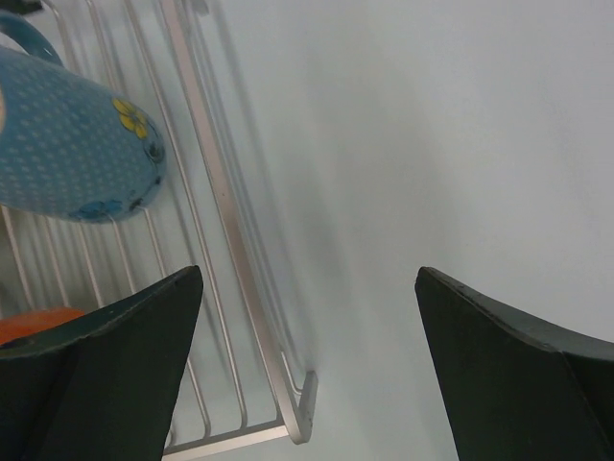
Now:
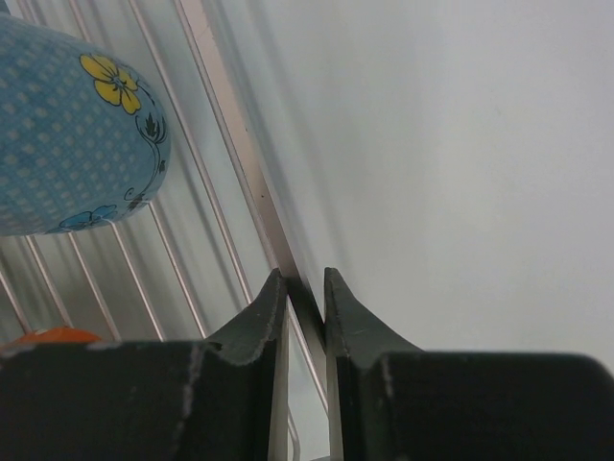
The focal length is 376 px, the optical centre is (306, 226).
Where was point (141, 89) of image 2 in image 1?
moved
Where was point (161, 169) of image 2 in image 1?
moved
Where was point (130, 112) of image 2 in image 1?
moved
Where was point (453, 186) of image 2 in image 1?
[340, 49]
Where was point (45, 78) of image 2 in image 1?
moved
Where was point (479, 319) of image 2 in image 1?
[371, 156]
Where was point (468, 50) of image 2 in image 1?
out of view
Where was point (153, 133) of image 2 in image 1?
moved
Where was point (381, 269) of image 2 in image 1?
[288, 116]
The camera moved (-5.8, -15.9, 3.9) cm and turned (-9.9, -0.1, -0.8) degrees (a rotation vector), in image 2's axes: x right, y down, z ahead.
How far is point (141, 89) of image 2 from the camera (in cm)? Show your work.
In image 1: it moved, so can't triangulate
Depth: about 16.0 cm
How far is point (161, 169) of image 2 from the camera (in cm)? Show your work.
In image 1: it moved, so can't triangulate
Depth: about 16.8 cm
